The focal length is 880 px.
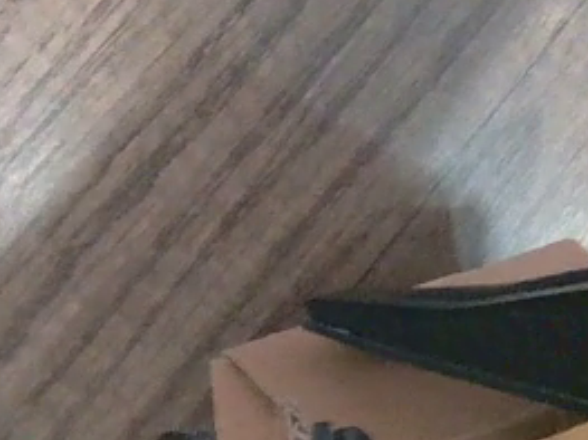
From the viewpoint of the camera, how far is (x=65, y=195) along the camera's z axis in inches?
6.70

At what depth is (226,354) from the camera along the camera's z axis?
0.604 feet

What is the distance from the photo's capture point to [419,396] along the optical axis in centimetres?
15.5

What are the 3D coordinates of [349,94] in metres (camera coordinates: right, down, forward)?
(0.012, -0.028, 0.195)

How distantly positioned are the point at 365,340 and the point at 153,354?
0.06 meters

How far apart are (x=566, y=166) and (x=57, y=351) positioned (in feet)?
0.46

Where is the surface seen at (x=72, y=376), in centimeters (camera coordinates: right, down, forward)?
(-4.6, 3.2, 18.2)

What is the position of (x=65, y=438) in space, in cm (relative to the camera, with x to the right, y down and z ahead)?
(-4.8, 4.6, 18.6)

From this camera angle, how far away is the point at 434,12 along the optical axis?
0.20 metres

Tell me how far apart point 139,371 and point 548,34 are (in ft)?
0.42

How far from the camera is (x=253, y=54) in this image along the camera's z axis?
0.18m

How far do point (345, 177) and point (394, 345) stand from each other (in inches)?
2.44

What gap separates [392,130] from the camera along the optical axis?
8.03 inches

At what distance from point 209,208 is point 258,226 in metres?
0.01

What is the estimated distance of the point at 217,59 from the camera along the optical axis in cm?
17.7

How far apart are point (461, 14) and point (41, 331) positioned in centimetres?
11.8

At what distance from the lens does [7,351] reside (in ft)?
0.57

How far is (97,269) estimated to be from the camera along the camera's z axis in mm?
178
